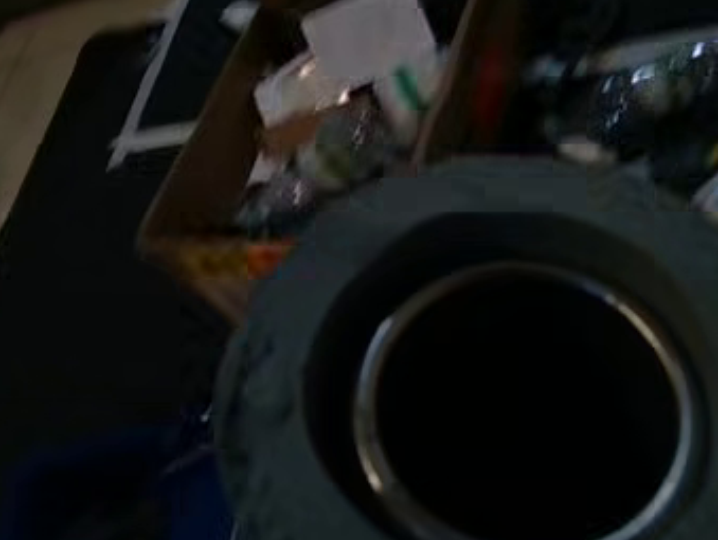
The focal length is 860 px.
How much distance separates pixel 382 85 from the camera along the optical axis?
80.5 cm

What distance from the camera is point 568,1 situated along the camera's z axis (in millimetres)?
893

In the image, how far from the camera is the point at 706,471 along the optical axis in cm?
7.3

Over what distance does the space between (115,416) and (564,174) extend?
891 millimetres

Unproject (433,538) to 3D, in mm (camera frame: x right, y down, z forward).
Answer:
(6, 23, 77)

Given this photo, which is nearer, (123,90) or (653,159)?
(653,159)

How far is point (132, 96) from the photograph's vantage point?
120.3 cm

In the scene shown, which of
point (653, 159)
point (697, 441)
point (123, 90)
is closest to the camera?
point (697, 441)

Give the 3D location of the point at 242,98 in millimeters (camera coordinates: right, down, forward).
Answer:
(-122, -180, 889)

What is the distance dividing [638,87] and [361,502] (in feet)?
2.561

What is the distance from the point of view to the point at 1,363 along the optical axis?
1.030m

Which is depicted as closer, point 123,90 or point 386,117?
point 386,117

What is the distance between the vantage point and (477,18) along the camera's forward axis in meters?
0.771

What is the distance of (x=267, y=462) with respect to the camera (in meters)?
0.082

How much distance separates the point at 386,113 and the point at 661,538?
73.7 centimetres

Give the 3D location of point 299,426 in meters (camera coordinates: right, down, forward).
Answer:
(-0.005, 0.014, 0.083)

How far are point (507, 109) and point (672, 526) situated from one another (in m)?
0.814

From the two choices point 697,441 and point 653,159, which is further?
point 653,159

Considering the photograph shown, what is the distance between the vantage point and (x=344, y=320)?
0.086 m

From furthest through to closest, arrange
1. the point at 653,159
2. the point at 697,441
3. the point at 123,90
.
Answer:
the point at 123,90
the point at 653,159
the point at 697,441

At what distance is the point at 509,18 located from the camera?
0.841m

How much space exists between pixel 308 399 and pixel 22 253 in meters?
1.124

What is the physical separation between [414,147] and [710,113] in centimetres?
27.9
